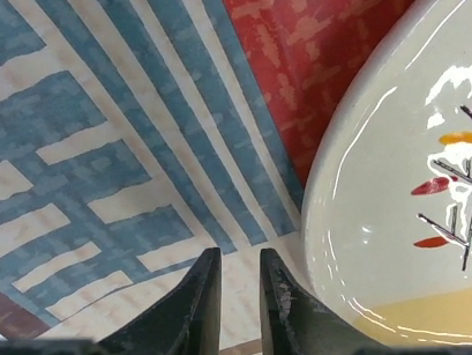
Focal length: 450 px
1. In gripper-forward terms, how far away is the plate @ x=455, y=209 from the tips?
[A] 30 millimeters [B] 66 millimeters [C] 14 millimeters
[C]
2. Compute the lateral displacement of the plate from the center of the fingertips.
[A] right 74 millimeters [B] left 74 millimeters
[A]
